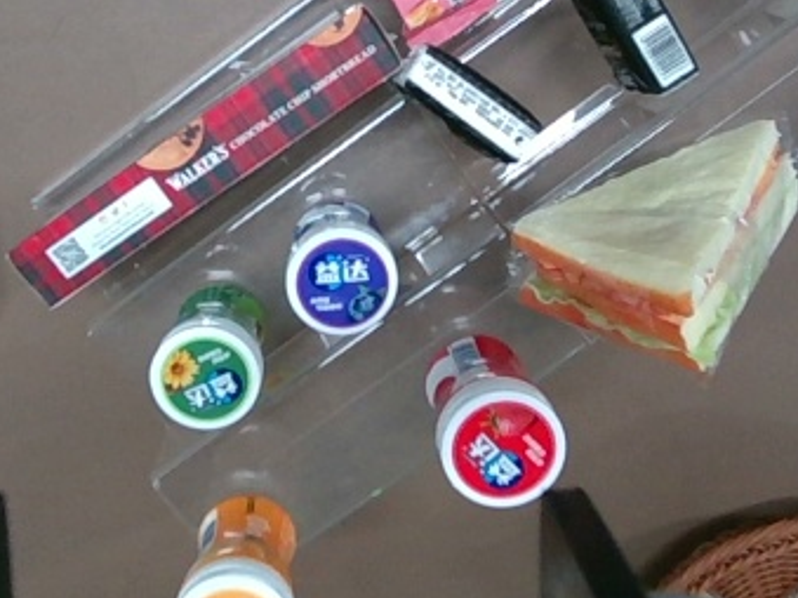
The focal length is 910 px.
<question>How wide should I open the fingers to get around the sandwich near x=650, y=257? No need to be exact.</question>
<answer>0.12 meters</answer>
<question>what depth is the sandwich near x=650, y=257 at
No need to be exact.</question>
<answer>0.37 meters</answer>
